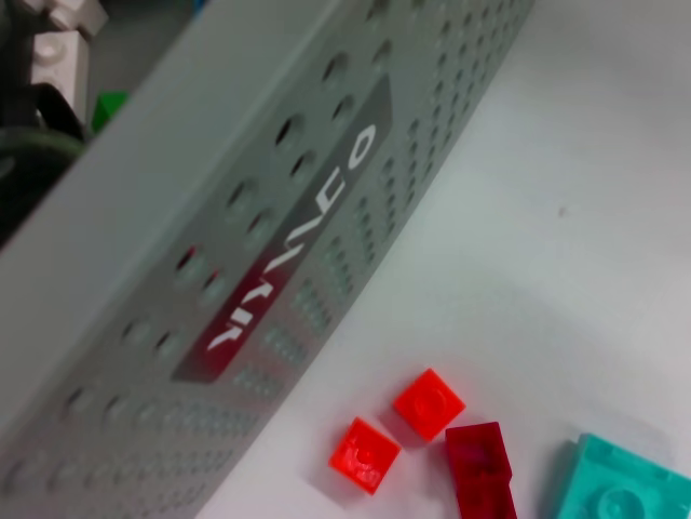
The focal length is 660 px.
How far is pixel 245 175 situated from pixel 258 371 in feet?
0.22

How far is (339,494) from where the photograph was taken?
196 millimetres

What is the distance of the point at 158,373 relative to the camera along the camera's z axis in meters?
0.09

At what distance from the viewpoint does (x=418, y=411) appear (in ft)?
0.63

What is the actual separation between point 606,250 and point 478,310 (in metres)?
0.04

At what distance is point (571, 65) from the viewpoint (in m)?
0.22

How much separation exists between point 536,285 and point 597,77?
7.5 centimetres

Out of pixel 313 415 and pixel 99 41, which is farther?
pixel 99 41

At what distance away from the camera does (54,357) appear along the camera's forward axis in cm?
5.2

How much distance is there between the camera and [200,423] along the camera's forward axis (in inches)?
4.91

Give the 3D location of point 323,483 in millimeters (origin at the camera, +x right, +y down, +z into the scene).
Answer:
(-4, 65, 197)

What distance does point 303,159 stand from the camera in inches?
3.69

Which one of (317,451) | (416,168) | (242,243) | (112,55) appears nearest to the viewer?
(242,243)

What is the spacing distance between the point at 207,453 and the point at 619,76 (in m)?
0.18

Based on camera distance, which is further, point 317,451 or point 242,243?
point 317,451

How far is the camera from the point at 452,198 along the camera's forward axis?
0.21 m

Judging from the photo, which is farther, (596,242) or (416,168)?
(596,242)

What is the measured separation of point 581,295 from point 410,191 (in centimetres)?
7.0

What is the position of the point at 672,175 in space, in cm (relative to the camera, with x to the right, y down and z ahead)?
(10.6, -2.8, 21.2)

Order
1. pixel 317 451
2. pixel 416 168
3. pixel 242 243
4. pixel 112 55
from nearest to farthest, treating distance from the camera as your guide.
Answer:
pixel 242 243 → pixel 416 168 → pixel 317 451 → pixel 112 55

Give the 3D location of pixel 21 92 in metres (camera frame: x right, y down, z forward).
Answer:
(-0.092, -0.050, 0.192)

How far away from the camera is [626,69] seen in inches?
8.72

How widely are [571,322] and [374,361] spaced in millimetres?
62
